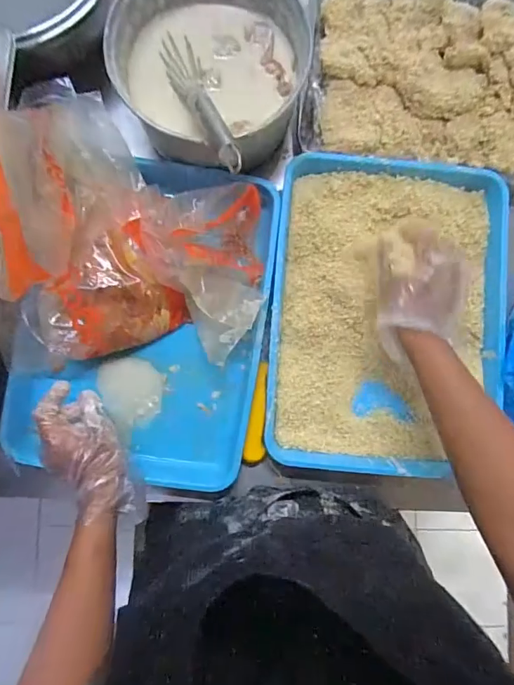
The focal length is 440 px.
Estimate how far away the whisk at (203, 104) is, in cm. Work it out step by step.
Edges: (167, 32), (232, 173)
True size: about 17.7 cm
Size in the image = sqrt((232 - 167)^2 + (173 - 32)^2) = 155 px
Distance from the camera = focal length * true size / size in the image = 440 * 17.7 / 155 = 50.2 cm
